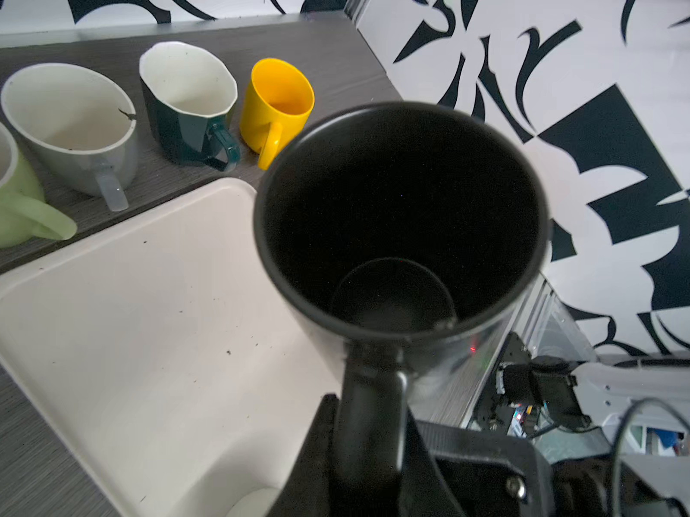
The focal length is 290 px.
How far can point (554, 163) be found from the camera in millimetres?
559

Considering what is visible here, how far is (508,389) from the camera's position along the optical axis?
487 mm

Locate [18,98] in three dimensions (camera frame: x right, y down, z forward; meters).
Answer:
(-0.254, -0.118, 0.237)

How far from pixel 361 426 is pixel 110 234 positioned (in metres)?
0.36

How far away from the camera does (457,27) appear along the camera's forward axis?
1.829ft

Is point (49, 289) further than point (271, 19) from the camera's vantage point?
No

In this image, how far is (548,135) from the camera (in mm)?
543

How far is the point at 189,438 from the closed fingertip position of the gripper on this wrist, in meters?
0.29

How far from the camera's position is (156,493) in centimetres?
28.2

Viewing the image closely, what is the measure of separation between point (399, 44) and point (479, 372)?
0.68 m

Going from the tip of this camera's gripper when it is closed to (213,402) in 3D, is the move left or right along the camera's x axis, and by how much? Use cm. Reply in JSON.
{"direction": "left", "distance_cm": 14.3}

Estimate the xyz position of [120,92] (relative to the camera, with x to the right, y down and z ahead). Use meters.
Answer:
(-0.201, -0.140, 0.267)

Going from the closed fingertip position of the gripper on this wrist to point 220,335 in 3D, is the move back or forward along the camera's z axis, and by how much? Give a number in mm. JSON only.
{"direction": "forward", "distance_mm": 246}

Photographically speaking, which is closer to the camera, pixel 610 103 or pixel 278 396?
pixel 278 396

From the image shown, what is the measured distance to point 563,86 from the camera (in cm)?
49.2

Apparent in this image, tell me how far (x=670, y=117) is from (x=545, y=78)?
0.20 meters

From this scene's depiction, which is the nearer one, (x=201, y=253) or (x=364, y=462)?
(x=364, y=462)

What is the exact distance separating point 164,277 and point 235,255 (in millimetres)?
77

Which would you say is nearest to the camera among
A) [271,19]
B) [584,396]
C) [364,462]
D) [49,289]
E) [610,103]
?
[364,462]

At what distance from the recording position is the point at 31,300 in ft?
0.92

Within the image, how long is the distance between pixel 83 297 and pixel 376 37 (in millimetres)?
737

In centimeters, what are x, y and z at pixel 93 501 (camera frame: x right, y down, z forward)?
(-21.2, 19.2, 26.6)

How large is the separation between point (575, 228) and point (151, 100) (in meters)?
0.75

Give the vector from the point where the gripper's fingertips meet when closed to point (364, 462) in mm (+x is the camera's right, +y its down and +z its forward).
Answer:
(0, -7, -34)

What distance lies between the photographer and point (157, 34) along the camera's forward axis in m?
0.41

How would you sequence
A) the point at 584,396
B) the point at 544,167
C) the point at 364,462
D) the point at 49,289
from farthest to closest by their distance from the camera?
1. the point at 544,167
2. the point at 584,396
3. the point at 49,289
4. the point at 364,462

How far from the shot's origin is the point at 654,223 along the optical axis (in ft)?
1.63
